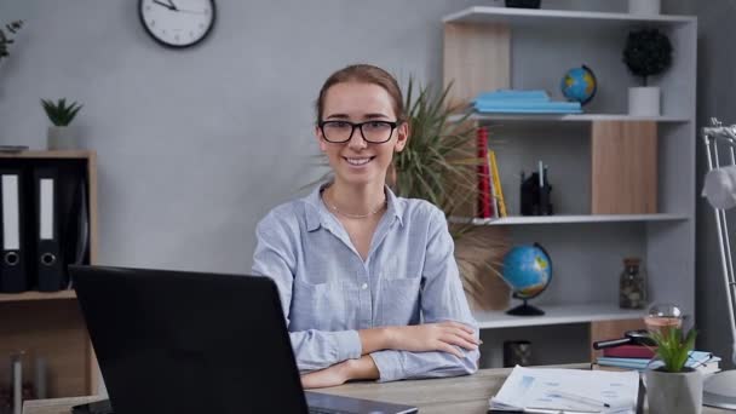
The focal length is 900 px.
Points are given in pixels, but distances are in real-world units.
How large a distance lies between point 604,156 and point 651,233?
0.54 metres

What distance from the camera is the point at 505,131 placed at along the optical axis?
3.77 m

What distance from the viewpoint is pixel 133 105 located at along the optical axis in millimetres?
3295

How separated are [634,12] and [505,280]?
3.99 ft

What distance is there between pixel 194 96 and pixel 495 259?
136 centimetres

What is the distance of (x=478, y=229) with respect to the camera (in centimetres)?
360

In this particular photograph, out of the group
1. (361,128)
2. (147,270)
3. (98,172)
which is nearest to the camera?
(147,270)

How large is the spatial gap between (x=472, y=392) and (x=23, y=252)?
5.93 ft

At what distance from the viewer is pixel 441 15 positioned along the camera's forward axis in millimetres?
3676

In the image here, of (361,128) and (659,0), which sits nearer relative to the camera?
(361,128)

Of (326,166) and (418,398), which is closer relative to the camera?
(418,398)

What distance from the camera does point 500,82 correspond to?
12.1ft

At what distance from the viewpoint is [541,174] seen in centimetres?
360

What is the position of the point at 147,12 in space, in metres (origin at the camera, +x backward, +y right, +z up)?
(-3.28, -0.80, 0.71)

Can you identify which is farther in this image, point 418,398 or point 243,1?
point 243,1

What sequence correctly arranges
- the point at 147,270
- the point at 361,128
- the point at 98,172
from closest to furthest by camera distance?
the point at 147,270 < the point at 361,128 < the point at 98,172

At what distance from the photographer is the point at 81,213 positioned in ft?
9.66

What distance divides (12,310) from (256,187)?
97cm

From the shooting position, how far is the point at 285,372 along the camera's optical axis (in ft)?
3.24

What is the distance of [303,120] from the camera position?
3486 mm

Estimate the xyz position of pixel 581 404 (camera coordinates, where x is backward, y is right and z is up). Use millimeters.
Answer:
(-1438, 340, -315)

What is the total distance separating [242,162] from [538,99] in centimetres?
115

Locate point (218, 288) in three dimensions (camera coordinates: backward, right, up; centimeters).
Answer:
(-100, -17, -9)
